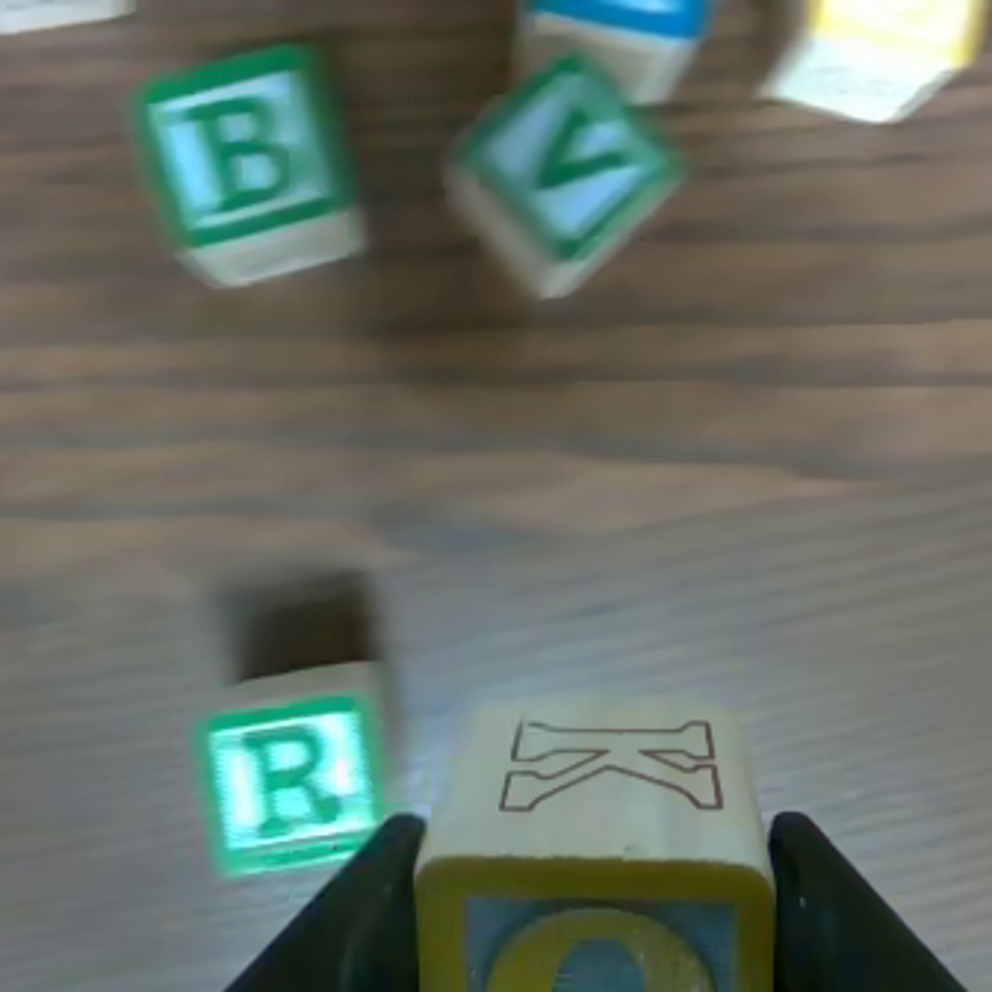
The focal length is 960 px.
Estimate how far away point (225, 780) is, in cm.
16.9
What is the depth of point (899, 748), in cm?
21.6
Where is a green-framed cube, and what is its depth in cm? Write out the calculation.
Location: (293, 748)
Edges: (204, 782), (379, 758)
Span in the image = √((379 - 204)² + (782 - 758)²) = 177 px
Real span ≈ 3.1 cm
Distance = focal length × real span / span in the image = 960 × 3.1 / 177 = 16.8 cm
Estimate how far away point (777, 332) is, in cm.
20.8
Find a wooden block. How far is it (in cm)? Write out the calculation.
Location: (594, 884)
Edges: (417, 881), (772, 881)
Span in the image = 772 - 417 = 355 px
Real span ≈ 2.9 cm
Distance = focal length × real span / span in the image = 960 × 2.9 / 355 = 7.8 cm
